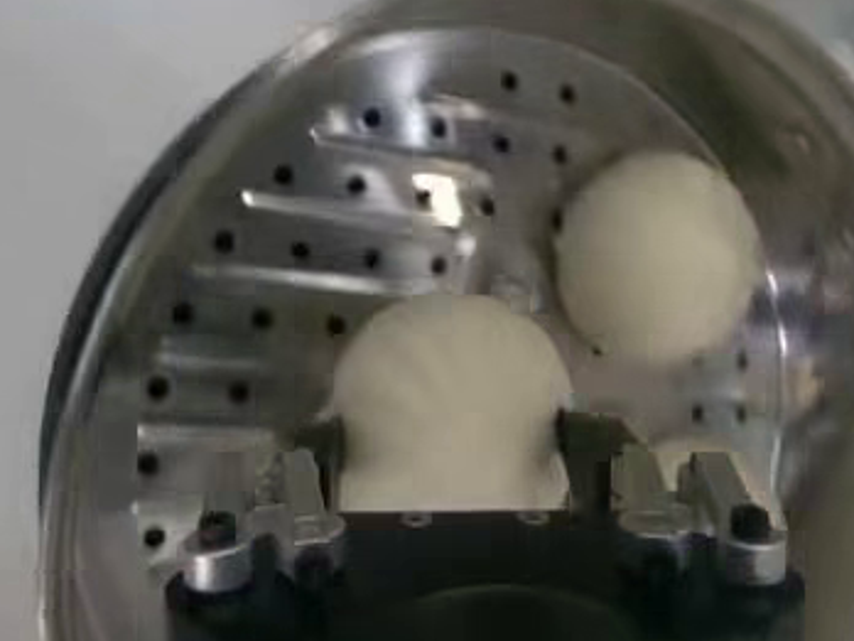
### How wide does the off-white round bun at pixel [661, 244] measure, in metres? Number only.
0.070

